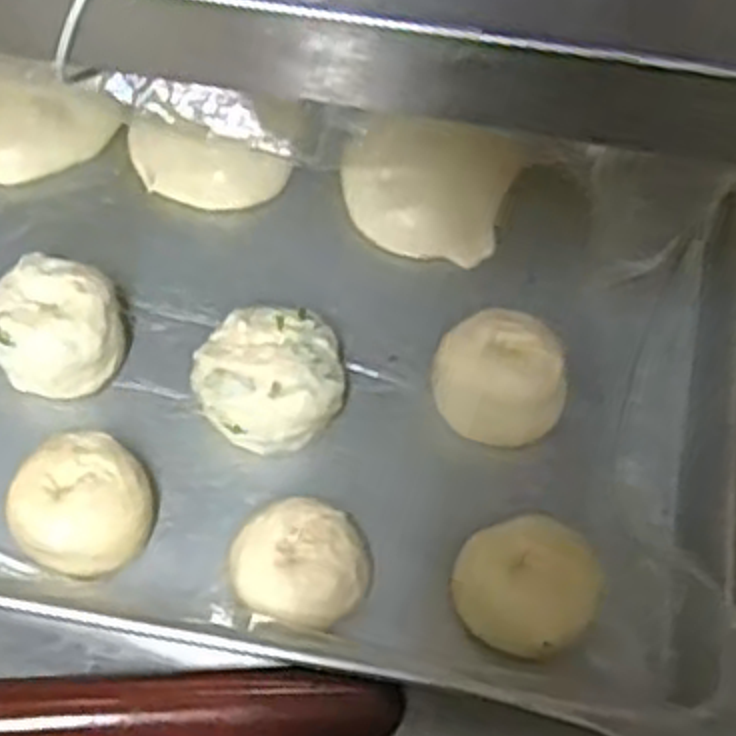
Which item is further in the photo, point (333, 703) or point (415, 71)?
point (415, 71)

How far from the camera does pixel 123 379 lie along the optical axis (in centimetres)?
65.5

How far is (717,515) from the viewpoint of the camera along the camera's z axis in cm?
60.8

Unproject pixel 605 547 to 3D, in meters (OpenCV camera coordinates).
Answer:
(0.123, 0.096, 0.621)

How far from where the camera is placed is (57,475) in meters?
0.573

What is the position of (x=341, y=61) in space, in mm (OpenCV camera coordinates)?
(-19, -174, 700)

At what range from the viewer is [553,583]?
0.574m

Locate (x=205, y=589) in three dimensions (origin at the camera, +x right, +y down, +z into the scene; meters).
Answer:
(-0.087, 0.119, 0.603)

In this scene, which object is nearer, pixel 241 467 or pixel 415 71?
pixel 241 467

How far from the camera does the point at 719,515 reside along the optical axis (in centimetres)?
60.8

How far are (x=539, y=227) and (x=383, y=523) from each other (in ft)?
0.679

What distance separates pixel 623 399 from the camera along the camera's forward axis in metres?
0.651

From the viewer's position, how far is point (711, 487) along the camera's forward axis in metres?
0.626

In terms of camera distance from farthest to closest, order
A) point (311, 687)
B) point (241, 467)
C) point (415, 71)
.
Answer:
point (415, 71) > point (241, 467) > point (311, 687)

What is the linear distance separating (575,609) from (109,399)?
0.279 m

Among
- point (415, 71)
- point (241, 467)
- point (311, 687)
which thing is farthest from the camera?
point (415, 71)

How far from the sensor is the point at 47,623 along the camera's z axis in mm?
575

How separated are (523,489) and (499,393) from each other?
0.053m

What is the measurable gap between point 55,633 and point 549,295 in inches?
13.50

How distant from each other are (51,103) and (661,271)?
1.213 feet

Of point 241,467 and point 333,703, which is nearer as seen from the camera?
point 333,703

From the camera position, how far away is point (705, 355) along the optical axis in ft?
2.215

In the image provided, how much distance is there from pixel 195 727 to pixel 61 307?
0.775ft
